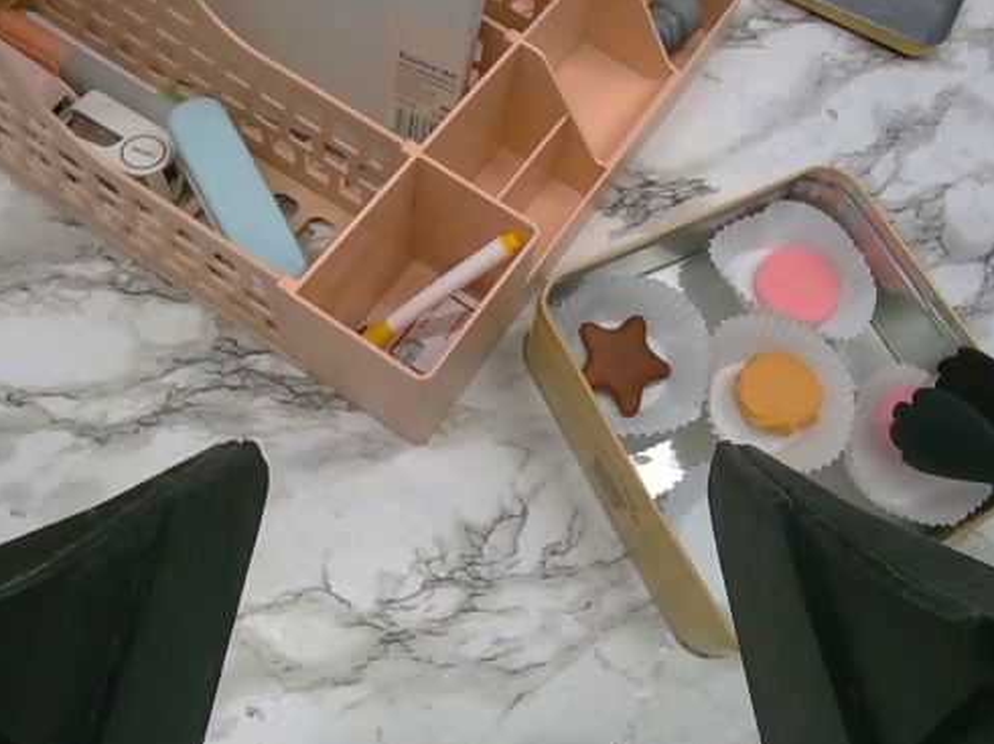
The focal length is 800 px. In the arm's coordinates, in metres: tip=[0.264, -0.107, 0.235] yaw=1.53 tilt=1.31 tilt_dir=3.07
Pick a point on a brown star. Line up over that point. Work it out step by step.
Brown star: pixel (619, 367)
Going straight down, the gripper lands at: (440, 615)
Error right in the image: about 0.080 m
Error up in the image: about 0.115 m
Image right, in the arm's axes = (cos(yaw), sin(yaw)) = (cos(1.53), sin(1.53)) = (0.041, 0.999)
Image up, in the arm's axes = (-sin(yaw), cos(yaw)) = (-0.999, 0.041)
Move = error right * image right + error up * image up = 0.080 * (0.041, 0.999) + 0.115 * (-0.999, 0.041) = (-0.112, 0.085) m
Target = tip + move = (0.264, -0.107) + (-0.112, 0.085) = (0.152, -0.022) m
Distance to move = sqrt((-0.112)^2 + 0.085^2) = 0.141 m
Lined up to begin with (within 0.02 m)? 0.141 >= 0.02, so no
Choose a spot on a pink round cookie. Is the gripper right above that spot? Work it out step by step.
Pink round cookie: pixel (800, 282)
Going straight down, the gripper lands at: (440, 615)
Error right in the image: about 0.181 m
Error up in the image: about 0.171 m
Image right, in the arm's axes = (cos(yaw), sin(yaw)) = (cos(1.53), sin(1.53)) = (0.041, 0.999)
Image up, in the arm's axes = (-sin(yaw), cos(yaw)) = (-0.999, 0.041)
Move = error right * image right + error up * image up = 0.181 * (0.041, 0.999) + 0.171 * (-0.999, 0.041) = (-0.163, 0.188) m
Target = tip + move = (0.264, -0.107) + (-0.163, 0.188) = (0.101, 0.081) m
Distance to move = sqrt((-0.163)^2 + 0.188^2) = 0.249 m
Lined up (within 0.02 m)? 0.249 >= 0.02, so no
